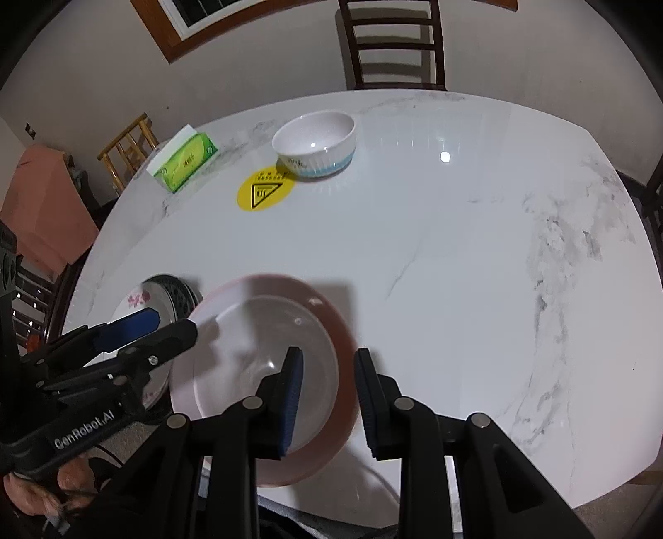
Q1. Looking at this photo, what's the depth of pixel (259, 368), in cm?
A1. 20 cm from the camera.

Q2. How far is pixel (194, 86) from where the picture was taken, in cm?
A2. Its depth is about 84 cm.

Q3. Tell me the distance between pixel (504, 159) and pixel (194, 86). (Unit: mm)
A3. ~1356 mm

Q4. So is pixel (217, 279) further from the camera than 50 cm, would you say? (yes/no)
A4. No.

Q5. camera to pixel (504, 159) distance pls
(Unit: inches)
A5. The camera is 11 in from pixel (504, 159).

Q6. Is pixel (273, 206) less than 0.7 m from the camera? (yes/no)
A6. Yes.

